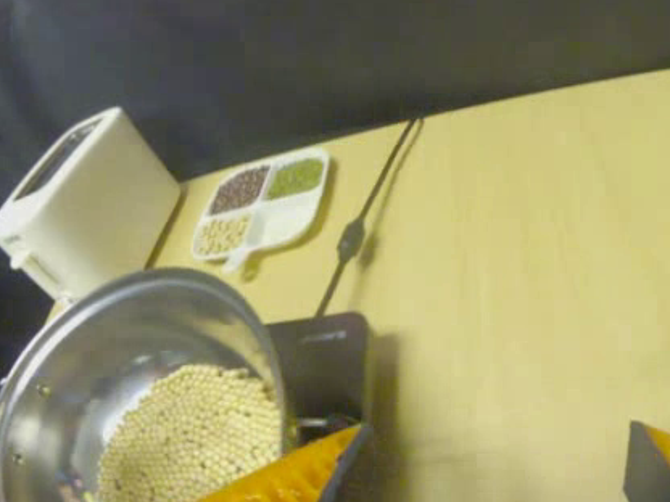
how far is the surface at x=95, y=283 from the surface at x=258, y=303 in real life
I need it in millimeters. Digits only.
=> 201
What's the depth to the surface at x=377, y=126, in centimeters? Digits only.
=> 62.9
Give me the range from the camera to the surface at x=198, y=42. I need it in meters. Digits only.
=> 0.556
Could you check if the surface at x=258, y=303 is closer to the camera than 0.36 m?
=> No
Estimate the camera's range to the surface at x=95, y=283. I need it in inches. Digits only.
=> 21.1
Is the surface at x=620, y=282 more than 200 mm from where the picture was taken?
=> Yes
